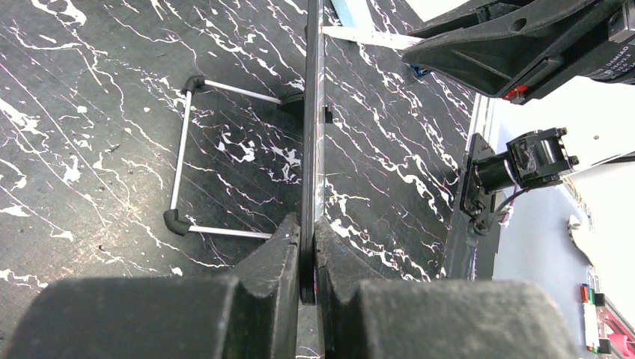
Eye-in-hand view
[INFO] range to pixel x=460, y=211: 0.536 metres
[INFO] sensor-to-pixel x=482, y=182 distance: 0.580 metres
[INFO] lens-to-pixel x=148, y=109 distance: 0.289 metres
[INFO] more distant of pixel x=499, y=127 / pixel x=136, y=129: pixel x=499, y=127
